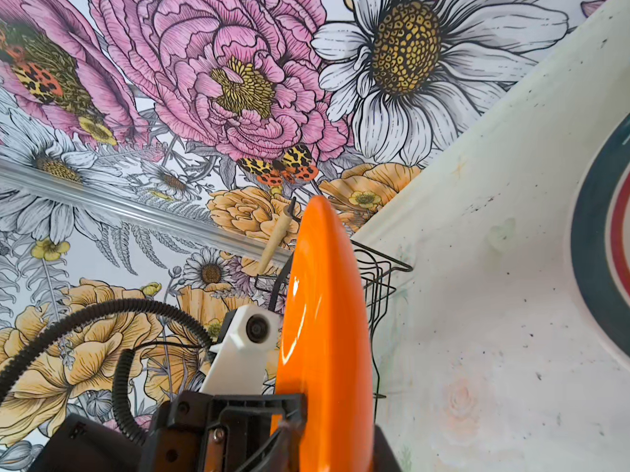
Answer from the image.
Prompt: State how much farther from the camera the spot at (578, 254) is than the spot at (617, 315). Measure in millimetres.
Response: around 28 mm

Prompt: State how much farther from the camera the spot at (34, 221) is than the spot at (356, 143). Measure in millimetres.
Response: around 275 mm

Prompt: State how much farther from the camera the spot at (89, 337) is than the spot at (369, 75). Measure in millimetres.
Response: around 325 mm

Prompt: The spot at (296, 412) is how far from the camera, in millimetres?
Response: around 151 mm

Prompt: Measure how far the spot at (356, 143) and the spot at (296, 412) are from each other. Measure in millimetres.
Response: around 427 mm

